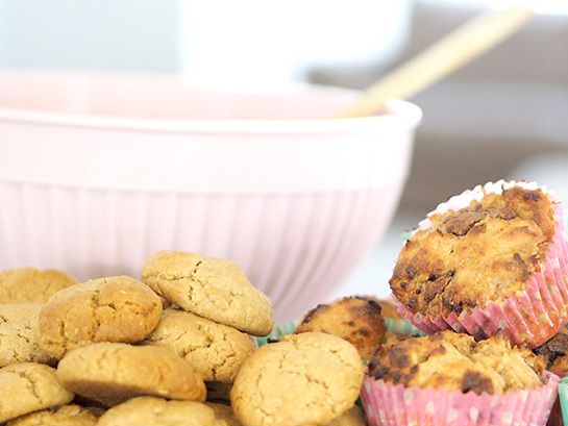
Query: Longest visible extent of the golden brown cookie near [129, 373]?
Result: 52 mm
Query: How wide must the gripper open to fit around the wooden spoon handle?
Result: 17 mm
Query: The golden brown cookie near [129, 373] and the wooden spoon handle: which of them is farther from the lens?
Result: the wooden spoon handle
